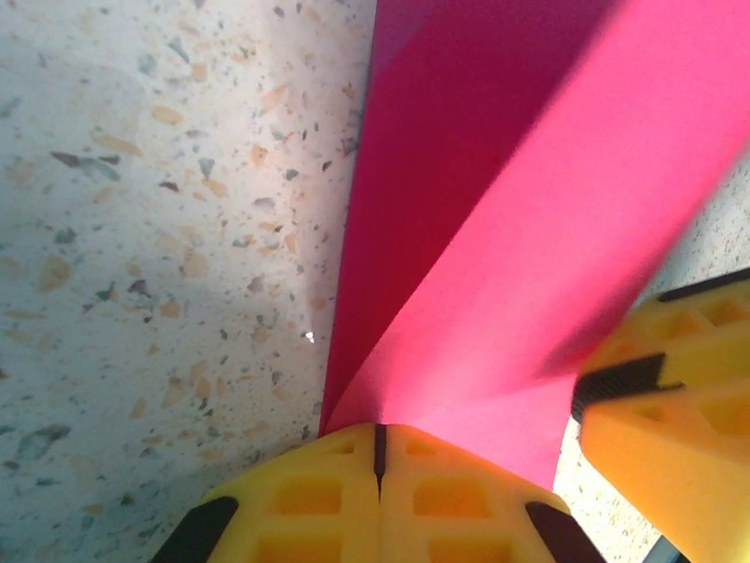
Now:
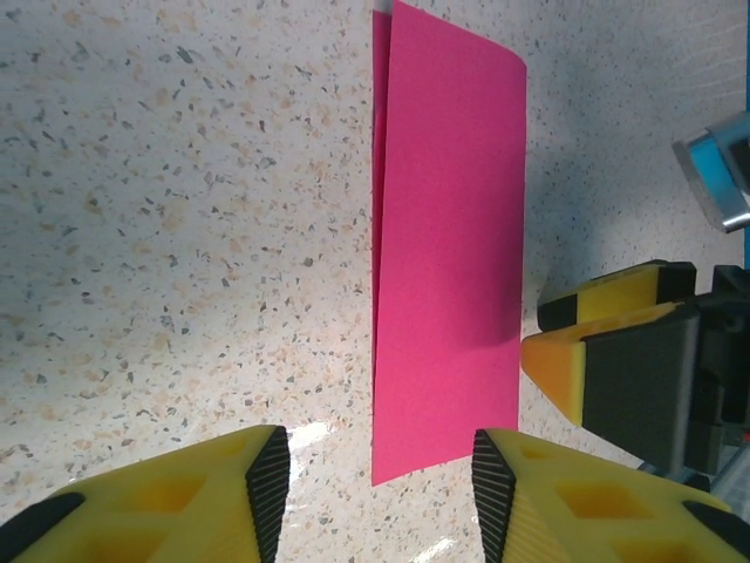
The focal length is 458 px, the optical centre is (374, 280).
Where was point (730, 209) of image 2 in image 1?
moved
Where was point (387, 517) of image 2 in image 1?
out of view
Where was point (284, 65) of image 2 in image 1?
[9, 165]
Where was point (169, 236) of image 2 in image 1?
out of view
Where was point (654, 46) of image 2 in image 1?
out of view
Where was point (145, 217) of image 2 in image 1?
out of view
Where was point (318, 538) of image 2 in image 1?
out of view
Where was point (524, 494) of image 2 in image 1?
on the gripper
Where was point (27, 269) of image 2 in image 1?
out of view
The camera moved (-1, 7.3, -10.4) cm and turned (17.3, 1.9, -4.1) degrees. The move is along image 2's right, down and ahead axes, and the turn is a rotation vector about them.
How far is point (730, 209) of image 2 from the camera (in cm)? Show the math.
Same point in image 1: it moved, so can't triangulate
Depth ≈ 16.8 cm
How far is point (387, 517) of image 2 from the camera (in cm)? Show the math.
Same point in image 1: out of view, so can't triangulate
Depth ≈ 19.2 cm
